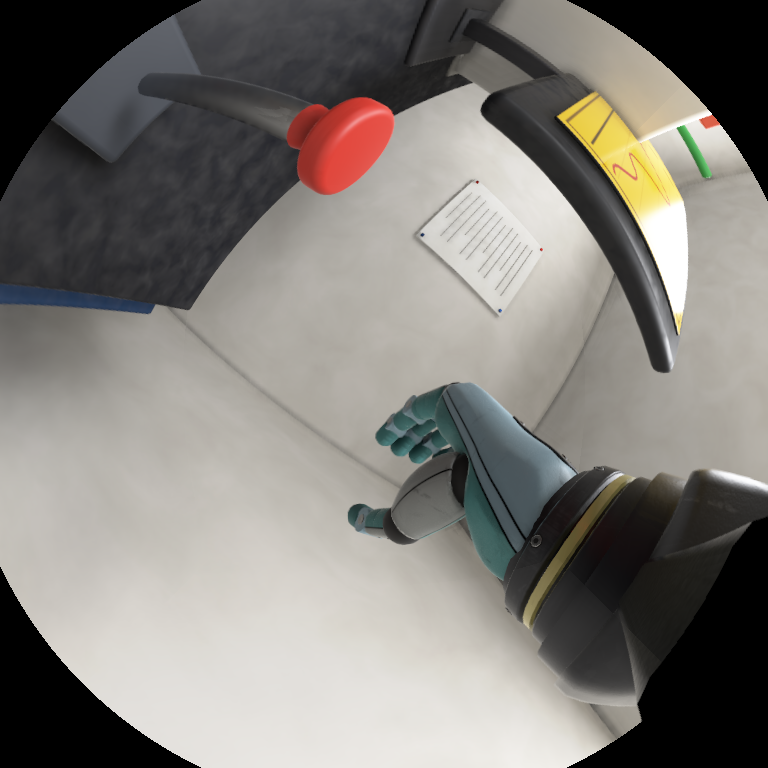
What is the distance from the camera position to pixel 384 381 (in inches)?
58.58

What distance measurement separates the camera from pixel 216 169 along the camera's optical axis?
232 millimetres

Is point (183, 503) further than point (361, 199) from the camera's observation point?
No

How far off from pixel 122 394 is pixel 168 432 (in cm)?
19.5

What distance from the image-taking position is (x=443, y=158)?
130.1cm

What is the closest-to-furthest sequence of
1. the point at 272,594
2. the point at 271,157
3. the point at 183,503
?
the point at 271,157
the point at 272,594
the point at 183,503

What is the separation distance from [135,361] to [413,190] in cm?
174.7

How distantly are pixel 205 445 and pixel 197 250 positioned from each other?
57.6 cm

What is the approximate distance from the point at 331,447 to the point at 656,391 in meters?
2.072

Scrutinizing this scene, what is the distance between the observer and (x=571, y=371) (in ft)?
5.655

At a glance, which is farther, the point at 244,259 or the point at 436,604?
the point at 244,259

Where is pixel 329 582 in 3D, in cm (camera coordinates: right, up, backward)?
(-14.5, -52.7, -52.7)

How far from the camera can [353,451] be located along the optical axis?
1.525 meters

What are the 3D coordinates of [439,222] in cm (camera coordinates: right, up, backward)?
(34.8, 101.2, -136.1)

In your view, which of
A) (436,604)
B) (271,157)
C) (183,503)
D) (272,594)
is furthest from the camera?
(436,604)

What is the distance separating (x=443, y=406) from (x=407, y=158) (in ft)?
6.334

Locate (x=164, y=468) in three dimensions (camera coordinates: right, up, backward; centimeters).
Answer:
(-54.2, -20.9, -44.5)

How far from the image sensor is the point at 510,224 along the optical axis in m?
1.435

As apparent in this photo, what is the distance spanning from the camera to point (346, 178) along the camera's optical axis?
0.252 ft

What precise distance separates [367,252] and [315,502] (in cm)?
130.7

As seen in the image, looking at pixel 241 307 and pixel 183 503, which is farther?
pixel 241 307

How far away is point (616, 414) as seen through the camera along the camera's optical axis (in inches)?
45.31

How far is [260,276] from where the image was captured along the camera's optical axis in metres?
1.268
